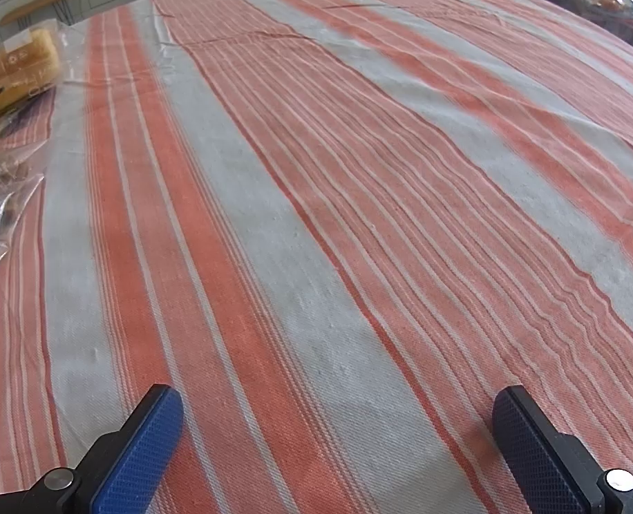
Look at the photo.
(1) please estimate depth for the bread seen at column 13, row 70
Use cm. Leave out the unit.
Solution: 21.1
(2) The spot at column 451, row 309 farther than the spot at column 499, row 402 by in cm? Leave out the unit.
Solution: 3.0
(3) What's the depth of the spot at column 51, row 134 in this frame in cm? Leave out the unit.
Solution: 22.6
